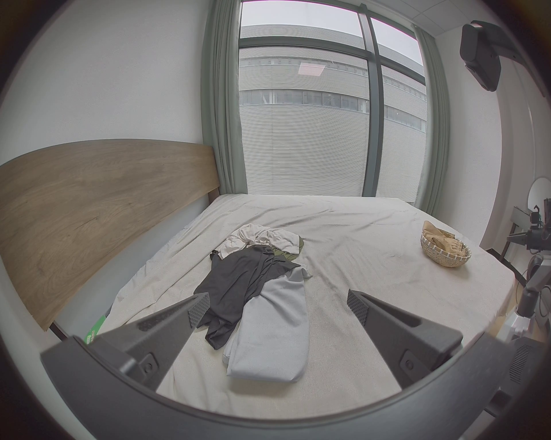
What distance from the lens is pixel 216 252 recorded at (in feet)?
1.686

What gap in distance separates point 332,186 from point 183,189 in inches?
54.26

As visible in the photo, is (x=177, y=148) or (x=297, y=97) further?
(x=297, y=97)

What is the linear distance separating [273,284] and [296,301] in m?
0.079

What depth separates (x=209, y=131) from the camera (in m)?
1.154

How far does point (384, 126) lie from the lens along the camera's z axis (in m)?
1.162

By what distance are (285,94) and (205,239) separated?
58.09 inches

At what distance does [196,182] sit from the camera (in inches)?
37.46

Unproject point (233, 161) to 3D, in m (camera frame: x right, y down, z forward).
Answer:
(-0.380, -0.536, 1.273)

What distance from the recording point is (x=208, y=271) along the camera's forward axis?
466 mm

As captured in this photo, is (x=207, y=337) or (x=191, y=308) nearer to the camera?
(x=191, y=308)

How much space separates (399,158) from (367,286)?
164.8cm

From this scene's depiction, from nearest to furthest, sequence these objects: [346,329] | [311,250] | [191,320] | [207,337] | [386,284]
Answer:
[191,320] → [207,337] → [346,329] → [386,284] → [311,250]

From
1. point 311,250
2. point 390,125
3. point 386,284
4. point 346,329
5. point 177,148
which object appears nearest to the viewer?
point 346,329

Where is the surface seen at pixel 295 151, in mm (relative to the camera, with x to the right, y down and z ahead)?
(196, -680, 1388)

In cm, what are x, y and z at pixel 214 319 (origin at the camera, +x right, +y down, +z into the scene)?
(-13.6, 22.4, 28.1)

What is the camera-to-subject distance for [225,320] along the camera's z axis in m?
0.281

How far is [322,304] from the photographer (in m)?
0.361

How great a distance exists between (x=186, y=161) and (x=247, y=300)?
915 millimetres

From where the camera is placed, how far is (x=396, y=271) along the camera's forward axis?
0.440 meters

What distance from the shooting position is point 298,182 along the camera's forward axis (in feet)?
4.918

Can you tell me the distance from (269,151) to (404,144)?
1510 millimetres
